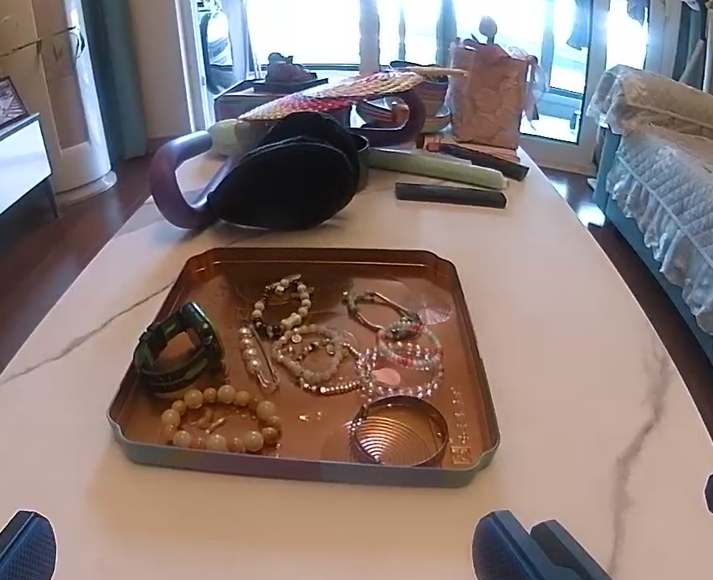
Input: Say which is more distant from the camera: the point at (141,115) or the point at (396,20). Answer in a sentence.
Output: The point at (396,20) is deeper.
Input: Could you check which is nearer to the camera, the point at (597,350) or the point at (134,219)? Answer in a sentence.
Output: I'd say the point at (597,350).
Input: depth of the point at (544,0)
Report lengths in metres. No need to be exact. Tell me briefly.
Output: About 2.2 metres.
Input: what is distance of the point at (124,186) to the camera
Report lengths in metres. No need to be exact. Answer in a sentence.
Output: It's roughly 1.8 metres from the lens.
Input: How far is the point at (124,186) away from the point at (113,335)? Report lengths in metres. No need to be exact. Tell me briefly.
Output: 1.6 metres
